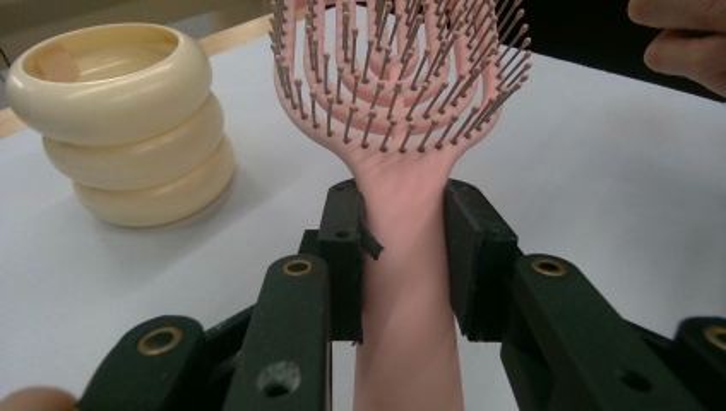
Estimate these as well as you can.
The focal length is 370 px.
Looking at the cream cup seen at (120,120) and the pink hairbrush handle seen at (404,257), the one further back is the cream cup.
From the lens, the spot at (243,293) is about 0.21 m away.
Looking through the camera, the spot at (392,250) is about 0.09 m away.
